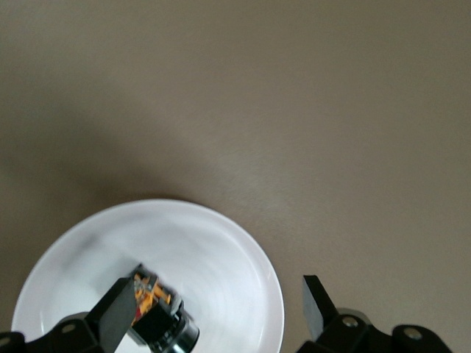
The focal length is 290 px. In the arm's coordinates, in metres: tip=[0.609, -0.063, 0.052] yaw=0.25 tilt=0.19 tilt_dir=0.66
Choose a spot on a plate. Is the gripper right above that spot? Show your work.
Plate: at (221, 257)
Where the gripper would land: (210, 254)
Offset right in the picture ≈ 0.009 m
Offset up in the picture ≈ -0.003 m
Picture right, in the arm's axes = (cos(yaw), sin(yaw)) = (cos(0.25), sin(0.25)) = (0.969, 0.247)
Picture up, in the arm's axes = (-sin(yaw), cos(yaw)) = (-0.247, 0.969)
Move = offset right · picture right + offset up · picture up = 0.009 · (0.969, 0.247) + (-0.003) · (-0.247, 0.969) = (0.009, -0.001) m
Target = tip + move = (0.609, -0.063) + (0.009, -0.001) = (0.618, -0.064) m
Length of the move = √(0.009² + (-0.001)²) = 0.009 m
Lined up (within 0.02 m)? 0.009 < 0.02, so yes
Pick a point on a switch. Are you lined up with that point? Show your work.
Switch: at (157, 311)
Where the gripper would land: (210, 254)
Offset right in the picture ≈ -0.037 m
Offset up in the picture ≈ -0.028 m
Picture right, in the arm's axes = (cos(yaw), sin(yaw)) = (cos(0.25), sin(0.25)) = (0.969, 0.247)
Picture up, in the arm's axes = (-sin(yaw), cos(yaw)) = (-0.247, 0.969)
Move = offset right · picture right + offset up · picture up = -0.037 · (0.969, 0.247) + (-0.028) · (-0.247, 0.969) = (-0.029, -0.036) m
Target = tip + move = (0.609, -0.063) + (-0.029, -0.036) = (0.580, -0.099) m
Length of the move = √((-0.029)² + (-0.036)²) = 0.046 m
Lined up (within 0.02 m)? 0.046 ≥ 0.02, so no
